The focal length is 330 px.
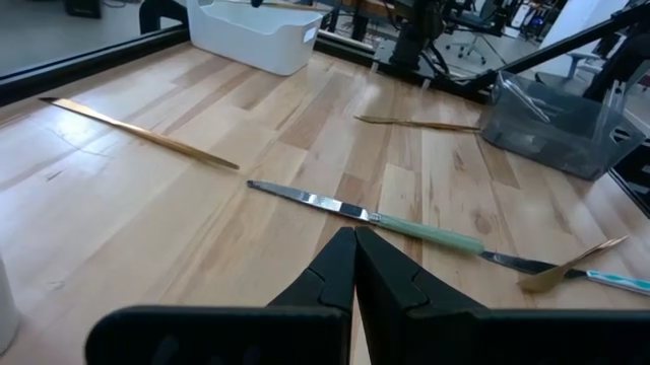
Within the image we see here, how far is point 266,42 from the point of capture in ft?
1.57

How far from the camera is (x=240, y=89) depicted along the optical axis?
450 mm

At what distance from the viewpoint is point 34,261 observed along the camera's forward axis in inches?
7.83

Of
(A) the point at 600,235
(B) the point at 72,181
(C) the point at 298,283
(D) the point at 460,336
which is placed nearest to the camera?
(D) the point at 460,336

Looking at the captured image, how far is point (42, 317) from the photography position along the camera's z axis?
176 millimetres

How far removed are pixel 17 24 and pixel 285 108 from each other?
10.494 feet

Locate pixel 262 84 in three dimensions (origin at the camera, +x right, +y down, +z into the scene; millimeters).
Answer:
(-94, -148, 480)

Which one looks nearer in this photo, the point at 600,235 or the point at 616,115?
the point at 600,235

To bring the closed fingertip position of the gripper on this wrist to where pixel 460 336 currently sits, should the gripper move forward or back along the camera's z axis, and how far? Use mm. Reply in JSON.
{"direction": "back", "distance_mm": 68}

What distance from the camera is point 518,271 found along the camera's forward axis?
296 millimetres

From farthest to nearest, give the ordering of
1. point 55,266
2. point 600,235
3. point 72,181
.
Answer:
point 600,235 → point 72,181 → point 55,266

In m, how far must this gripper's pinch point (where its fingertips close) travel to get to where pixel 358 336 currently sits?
0.13

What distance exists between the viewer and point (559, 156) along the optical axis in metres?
0.48

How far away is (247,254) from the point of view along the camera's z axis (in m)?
0.24

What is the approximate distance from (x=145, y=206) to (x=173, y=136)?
0.337 ft

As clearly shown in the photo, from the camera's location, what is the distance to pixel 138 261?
216mm

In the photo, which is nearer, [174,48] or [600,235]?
[600,235]

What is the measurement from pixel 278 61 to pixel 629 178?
2.373 feet

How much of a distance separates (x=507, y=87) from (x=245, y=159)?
380 millimetres

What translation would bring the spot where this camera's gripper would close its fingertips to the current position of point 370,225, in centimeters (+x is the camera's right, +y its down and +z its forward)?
(2.9, 1.7, 18.9)

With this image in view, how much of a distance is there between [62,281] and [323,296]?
0.21 metres

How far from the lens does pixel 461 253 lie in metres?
0.30

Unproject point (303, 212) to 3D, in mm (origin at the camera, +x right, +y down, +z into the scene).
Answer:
(-21, 24, 291)

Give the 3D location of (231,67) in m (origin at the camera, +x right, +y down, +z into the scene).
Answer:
(-0.147, -0.181, 0.500)

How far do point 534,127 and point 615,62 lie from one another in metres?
0.28

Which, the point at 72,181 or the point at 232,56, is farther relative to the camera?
the point at 232,56

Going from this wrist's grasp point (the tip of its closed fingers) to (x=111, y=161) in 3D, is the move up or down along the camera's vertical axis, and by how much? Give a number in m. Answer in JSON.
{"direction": "up", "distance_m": 0.040}
